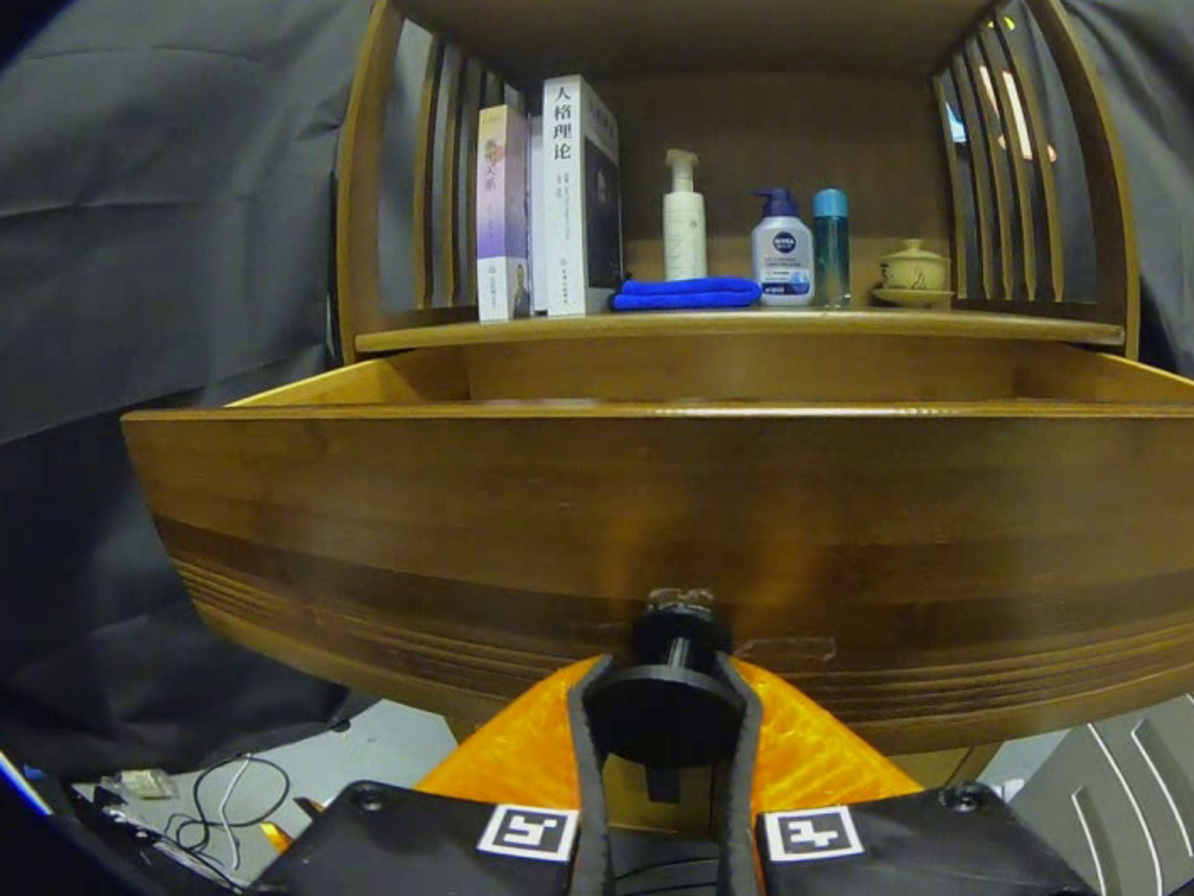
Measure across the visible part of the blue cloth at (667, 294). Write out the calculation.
Real size ~ 13.2 cm
Opposite edges: (614, 296), (759, 291)
Size in pixels = sqrt((759 - 614)**2 + (296 - 291)**2) = 145 px
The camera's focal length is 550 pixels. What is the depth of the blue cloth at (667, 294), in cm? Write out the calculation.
Depth = focal length * real size / size in pixels = 550 * 13.2 / 145 = 50.1 cm
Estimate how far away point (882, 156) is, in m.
0.556
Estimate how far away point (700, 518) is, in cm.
13.2
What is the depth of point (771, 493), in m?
0.128
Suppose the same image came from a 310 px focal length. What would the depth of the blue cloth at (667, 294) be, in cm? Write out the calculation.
Depth = focal length * real size / size in pixels = 310 * 13.2 / 145 = 28.2 cm
